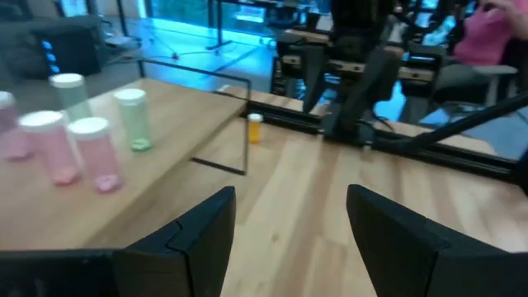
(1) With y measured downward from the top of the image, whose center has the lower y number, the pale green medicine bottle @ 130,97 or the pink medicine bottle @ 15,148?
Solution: the pale green medicine bottle
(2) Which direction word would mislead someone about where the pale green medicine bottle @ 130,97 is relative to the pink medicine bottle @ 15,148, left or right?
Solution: left
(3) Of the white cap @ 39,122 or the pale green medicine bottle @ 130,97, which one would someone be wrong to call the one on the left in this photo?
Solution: the pale green medicine bottle
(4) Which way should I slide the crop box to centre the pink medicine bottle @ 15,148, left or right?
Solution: left
